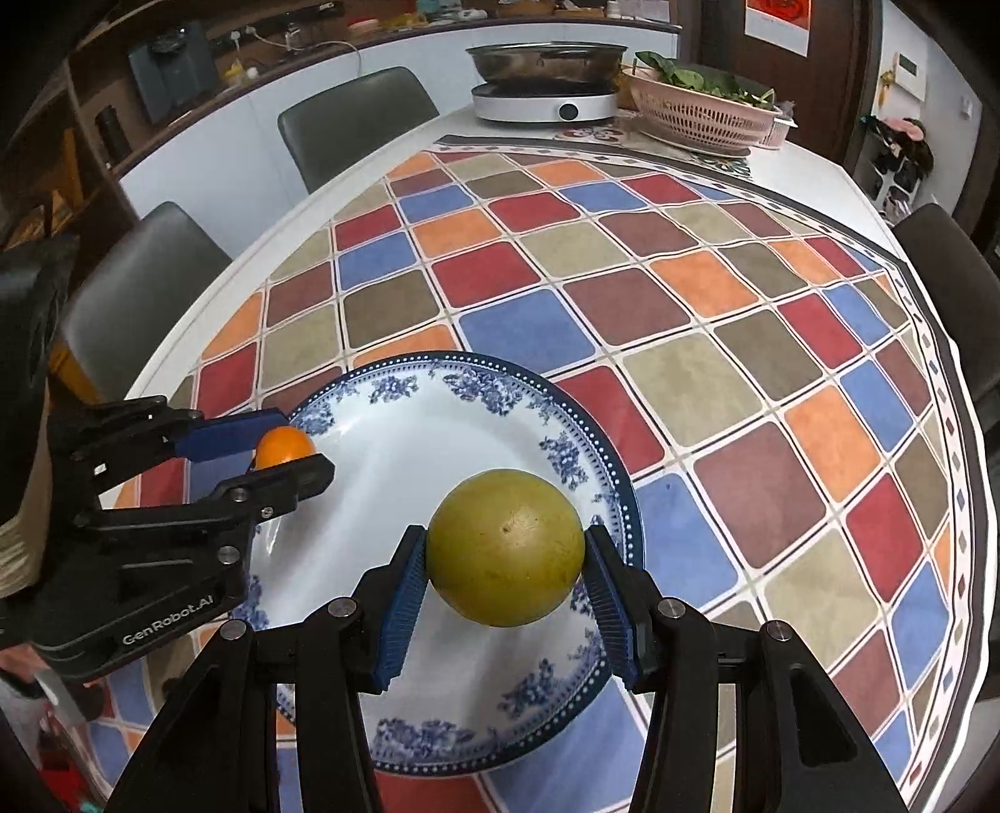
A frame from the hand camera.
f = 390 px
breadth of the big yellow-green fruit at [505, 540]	4.2 cm.
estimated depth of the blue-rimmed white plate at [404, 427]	20.5 cm.
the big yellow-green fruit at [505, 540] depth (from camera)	9.1 cm.
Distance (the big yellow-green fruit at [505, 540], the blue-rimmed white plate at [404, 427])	13.0 cm.
